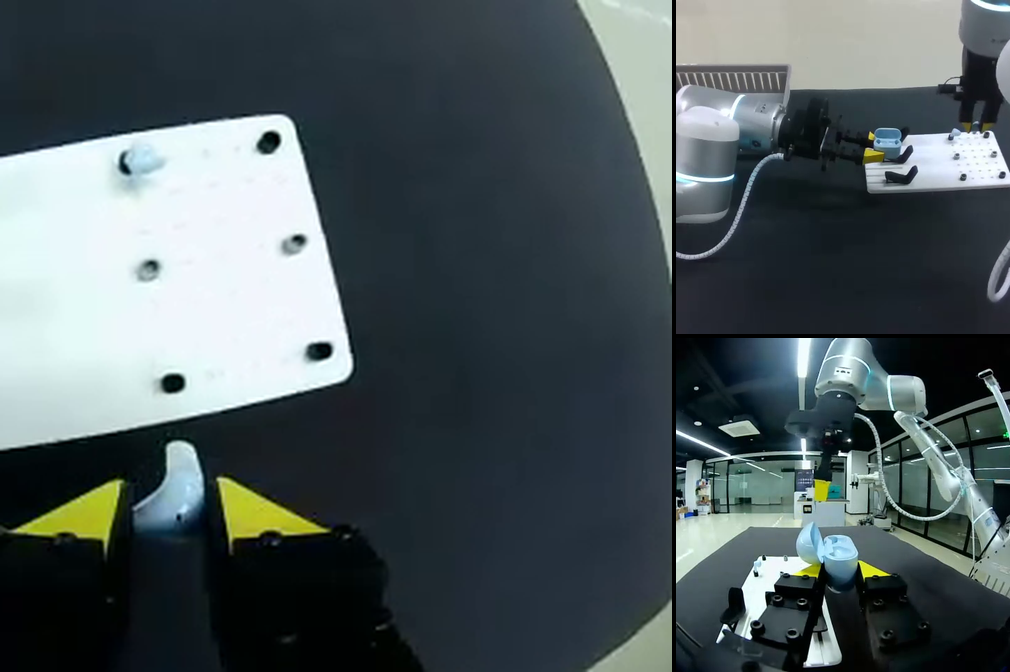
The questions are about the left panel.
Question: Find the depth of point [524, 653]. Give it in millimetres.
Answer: 342 mm

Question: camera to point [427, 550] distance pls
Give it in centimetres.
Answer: 31.4 cm

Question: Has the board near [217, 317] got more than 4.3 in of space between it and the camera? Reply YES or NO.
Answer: YES

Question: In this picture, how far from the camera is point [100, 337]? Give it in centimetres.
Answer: 24.7 cm

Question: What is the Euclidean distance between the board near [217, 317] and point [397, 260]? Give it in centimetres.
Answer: 11.4 cm

